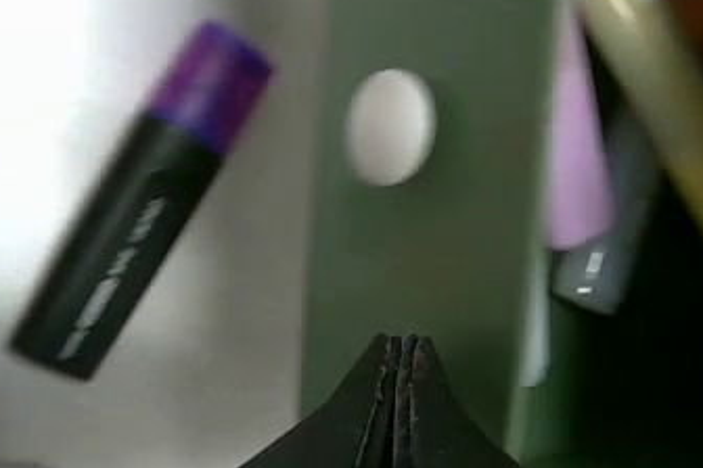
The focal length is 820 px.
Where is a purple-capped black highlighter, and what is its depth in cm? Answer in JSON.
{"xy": [164, 170], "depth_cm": 22.3}
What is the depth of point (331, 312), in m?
0.172
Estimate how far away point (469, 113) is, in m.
0.146
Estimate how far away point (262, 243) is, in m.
0.264
